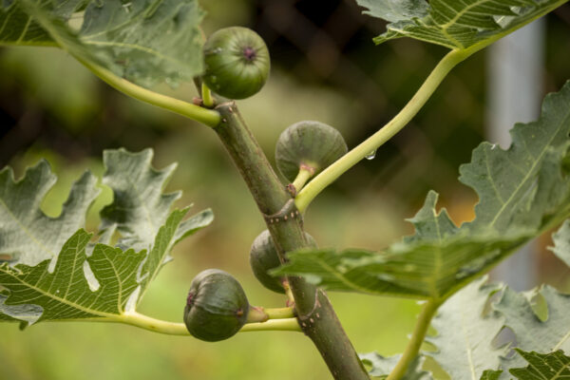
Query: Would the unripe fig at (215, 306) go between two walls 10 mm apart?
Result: No
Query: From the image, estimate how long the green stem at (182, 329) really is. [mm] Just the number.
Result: 84
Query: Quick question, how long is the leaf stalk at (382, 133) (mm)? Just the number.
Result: 95
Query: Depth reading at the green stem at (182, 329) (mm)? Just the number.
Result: 461
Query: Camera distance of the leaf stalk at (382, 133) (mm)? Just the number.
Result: 436
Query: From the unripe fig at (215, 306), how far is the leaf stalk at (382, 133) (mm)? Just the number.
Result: 98
